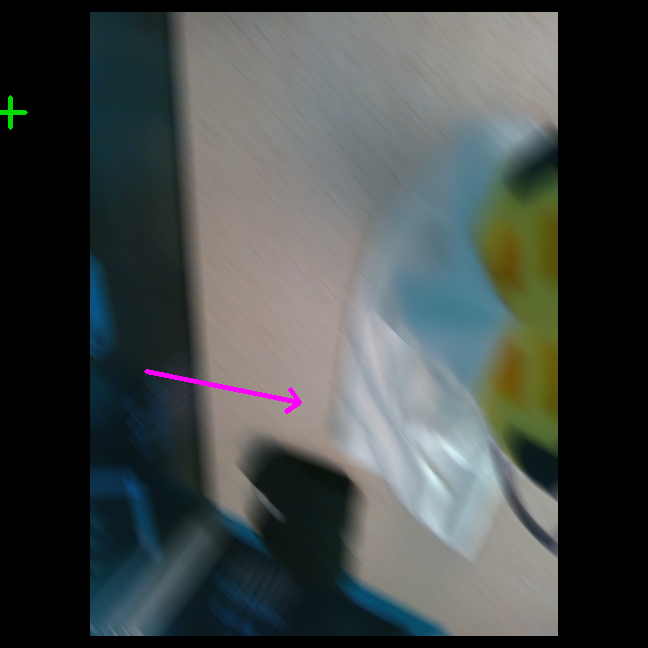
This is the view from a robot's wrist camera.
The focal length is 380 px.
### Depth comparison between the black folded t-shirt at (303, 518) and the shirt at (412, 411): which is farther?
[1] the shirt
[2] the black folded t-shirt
2

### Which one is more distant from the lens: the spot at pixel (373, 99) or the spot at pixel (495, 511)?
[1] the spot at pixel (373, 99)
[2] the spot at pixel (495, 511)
2

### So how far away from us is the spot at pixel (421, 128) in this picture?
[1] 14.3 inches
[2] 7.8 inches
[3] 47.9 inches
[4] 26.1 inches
1

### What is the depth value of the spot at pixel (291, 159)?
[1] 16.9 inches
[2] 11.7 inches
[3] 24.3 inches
1

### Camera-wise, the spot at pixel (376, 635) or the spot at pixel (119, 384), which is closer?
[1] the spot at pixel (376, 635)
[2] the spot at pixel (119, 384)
2

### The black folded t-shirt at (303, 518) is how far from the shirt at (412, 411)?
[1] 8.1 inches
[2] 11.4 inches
2

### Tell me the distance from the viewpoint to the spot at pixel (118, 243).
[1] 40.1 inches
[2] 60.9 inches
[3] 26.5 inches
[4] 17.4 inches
4

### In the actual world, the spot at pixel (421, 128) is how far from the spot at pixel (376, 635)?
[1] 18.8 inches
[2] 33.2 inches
2

